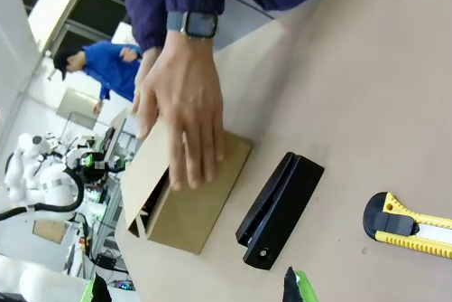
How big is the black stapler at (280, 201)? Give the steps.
Physical size ≈ 12.1 cm
Edges: (246, 262), (306, 158)
Apparent size = √((306 - 246)² + (262 - 158)²) = 120 px
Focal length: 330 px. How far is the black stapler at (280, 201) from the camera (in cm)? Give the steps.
Depth = focal length · physical size / apparent size = 330 · 12.1 / 120 = 33.3 cm
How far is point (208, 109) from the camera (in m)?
0.39
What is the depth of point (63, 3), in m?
5.25
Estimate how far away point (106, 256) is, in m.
2.35
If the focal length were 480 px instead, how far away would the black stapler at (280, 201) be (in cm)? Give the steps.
Depth = focal length · physical size / apparent size = 480 · 12.1 / 120 = 48.4 cm
